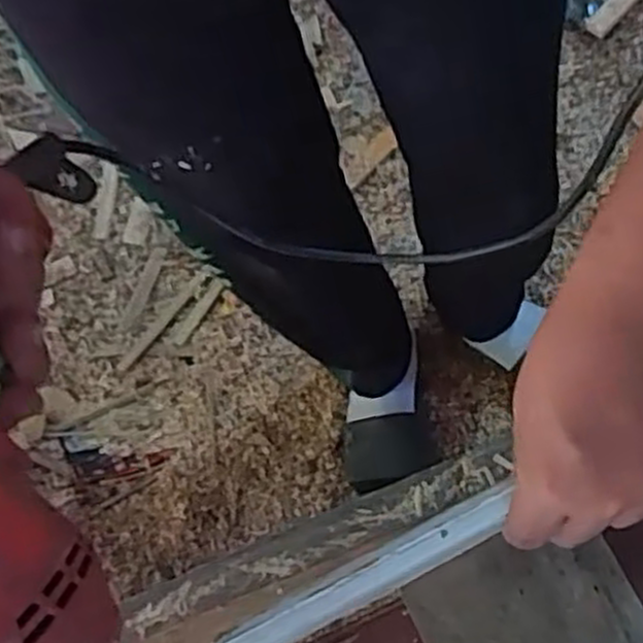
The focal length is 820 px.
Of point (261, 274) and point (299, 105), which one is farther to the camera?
point (261, 274)

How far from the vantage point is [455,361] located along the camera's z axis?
1151mm

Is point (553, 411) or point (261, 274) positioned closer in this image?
point (553, 411)

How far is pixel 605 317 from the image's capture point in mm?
329

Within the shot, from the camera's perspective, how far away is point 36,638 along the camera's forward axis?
286mm

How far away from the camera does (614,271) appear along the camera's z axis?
13.04 inches

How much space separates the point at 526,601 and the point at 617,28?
3.708ft

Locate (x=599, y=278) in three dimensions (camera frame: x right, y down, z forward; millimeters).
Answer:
(116, -18, 335)

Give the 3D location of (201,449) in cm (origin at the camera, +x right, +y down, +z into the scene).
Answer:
(-16.3, 18.7, 119.6)

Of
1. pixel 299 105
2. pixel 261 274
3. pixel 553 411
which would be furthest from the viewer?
pixel 261 274

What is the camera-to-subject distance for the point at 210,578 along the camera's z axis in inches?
21.15

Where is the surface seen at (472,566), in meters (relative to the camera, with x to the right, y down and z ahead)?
(0.083, 0.137, 0.438)

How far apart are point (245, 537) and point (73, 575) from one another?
861 mm

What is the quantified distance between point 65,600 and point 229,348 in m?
0.950

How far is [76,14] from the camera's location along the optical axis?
1.861 feet

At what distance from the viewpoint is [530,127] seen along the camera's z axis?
0.662 metres

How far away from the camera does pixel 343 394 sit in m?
1.176

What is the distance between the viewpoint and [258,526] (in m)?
1.144

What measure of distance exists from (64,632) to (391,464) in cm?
82.1

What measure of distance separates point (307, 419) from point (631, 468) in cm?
87.0

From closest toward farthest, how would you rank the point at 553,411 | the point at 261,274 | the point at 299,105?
the point at 553,411 < the point at 299,105 < the point at 261,274

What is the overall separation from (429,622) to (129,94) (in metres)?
0.398
